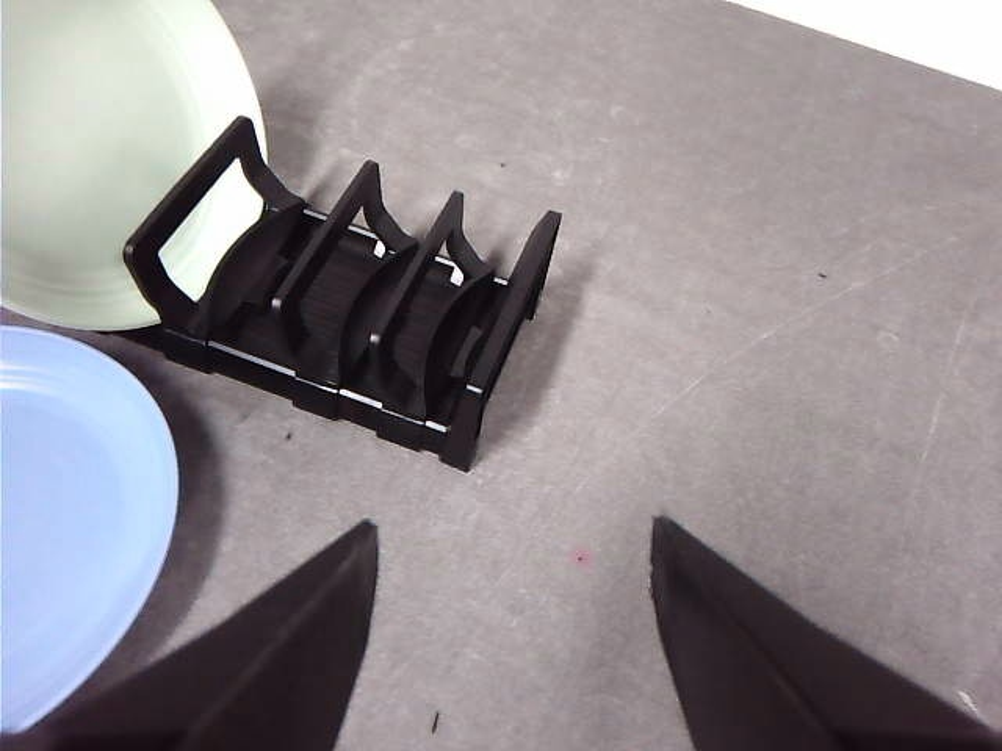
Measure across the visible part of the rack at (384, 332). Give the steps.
Actual size ≈ 17.3 cm
Edge pixels: (157, 207), (512, 342)
Size in pixels = sqrt((512 - 157)^2 + (342 - 207)^2) = 380 px
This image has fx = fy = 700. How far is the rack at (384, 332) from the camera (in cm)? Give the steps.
Depth = focal length * actual size / size in pixels = 700 * 17.3 / 380 = 31.9 cm
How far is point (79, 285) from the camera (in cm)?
33.7
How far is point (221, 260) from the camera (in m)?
0.368
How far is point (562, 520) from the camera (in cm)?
35.6
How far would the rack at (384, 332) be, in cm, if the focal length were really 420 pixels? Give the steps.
Depth = focal length * actual size / size in pixels = 420 * 17.3 / 380 = 19.1 cm
